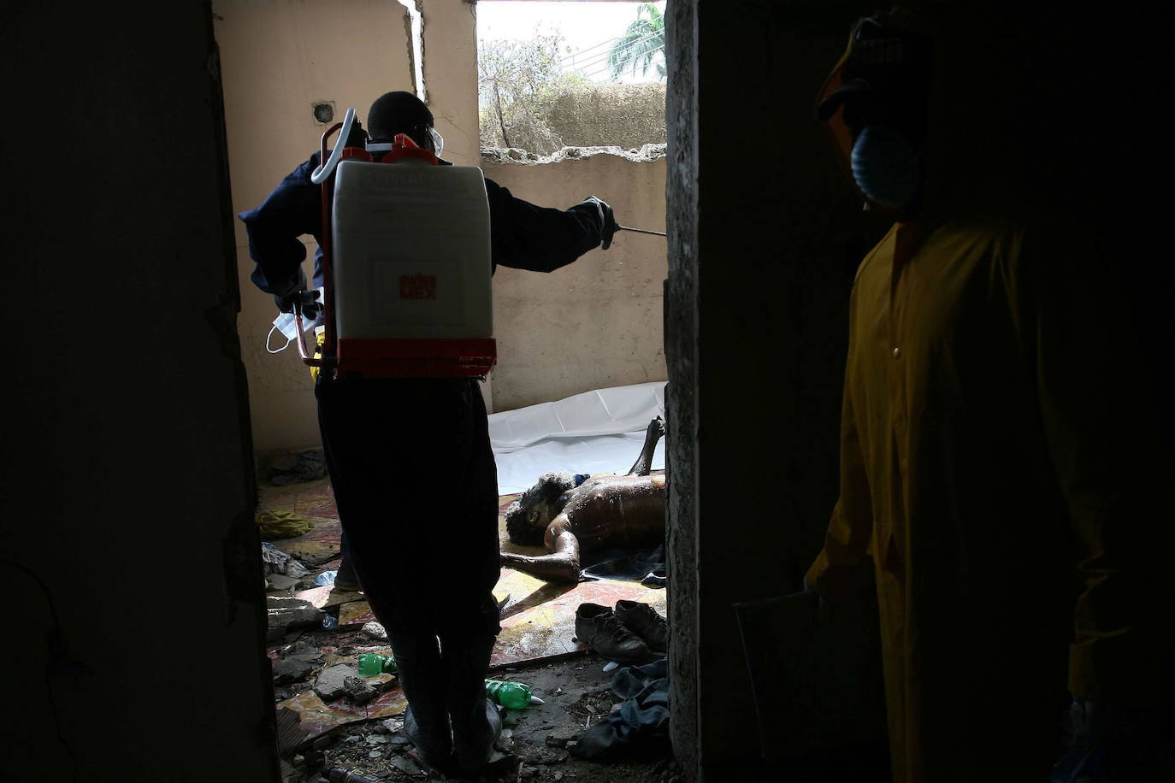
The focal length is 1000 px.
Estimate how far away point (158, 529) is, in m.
1.926
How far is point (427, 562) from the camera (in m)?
2.641
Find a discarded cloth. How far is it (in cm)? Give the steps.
Position in the image: (631, 716)
Edges: (599, 760), (668, 661)
Span in pixels = sqrt((668 - 599)**2 + (760 - 661)**2) = 121 px
Actual span ~ 34.3 cm
Depth = focal length * actual span / span in pixels = 1000 * 34.3 / 121 = 283.5 cm
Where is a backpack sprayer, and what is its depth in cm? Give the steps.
Position in the image: (402, 263)
Edges: (352, 108), (418, 376)
Span in pixels = sqrt((418 - 352)**2 + (376 - 108)**2) = 276 px
Actual span ~ 61.8 cm
Depth = focal length * actual span / span in pixels = 1000 * 61.8 / 276 = 223.9 cm
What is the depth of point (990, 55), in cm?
215.1
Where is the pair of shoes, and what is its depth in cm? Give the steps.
Position in the image: (621, 632)
Edges: (575, 621), (664, 641)
Span in pixels = sqrt((664 - 575)**2 + (641 - 621)**2) = 91 px
Actual span ~ 30.8 cm
Depth = focal length * actual span / span in pixels = 1000 * 30.8 / 91 = 338.5 cm
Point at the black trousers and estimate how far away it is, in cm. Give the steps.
Position in the image: (416, 497)
Edges: (383, 378), (451, 634)
Span in pixels = sqrt((451 - 383)**2 + (634 - 378)**2) = 265 px
Actual span ~ 68.6 cm
Depth = focal length * actual span / span in pixels = 1000 * 68.6 / 265 = 258.9 cm
